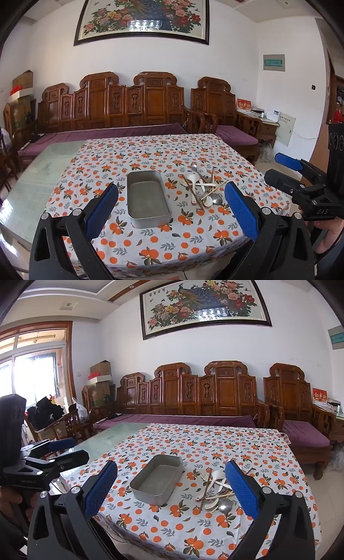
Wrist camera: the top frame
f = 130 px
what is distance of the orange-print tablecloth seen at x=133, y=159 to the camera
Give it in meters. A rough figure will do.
Roughly 0.64 meters from the viewpoint.
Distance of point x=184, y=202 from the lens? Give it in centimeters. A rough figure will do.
Looks like 42 centimeters.
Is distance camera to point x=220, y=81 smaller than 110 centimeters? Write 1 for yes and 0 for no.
0
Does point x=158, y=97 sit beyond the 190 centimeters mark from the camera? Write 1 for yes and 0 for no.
0
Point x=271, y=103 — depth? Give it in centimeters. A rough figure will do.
I'd estimate 156 centimeters.
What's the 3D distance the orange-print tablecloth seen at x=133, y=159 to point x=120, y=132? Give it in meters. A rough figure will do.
That's roughly 0.76 meters.
